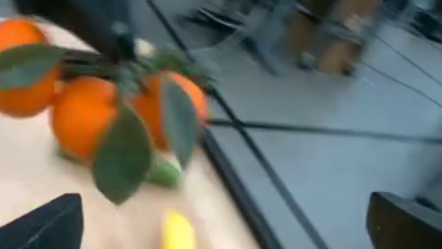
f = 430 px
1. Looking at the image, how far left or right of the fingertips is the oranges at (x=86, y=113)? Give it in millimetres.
left by 54
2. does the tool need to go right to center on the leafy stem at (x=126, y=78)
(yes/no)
no
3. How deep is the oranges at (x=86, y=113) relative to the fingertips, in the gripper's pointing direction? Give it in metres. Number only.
0.088
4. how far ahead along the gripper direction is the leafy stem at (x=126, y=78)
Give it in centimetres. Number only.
9.3
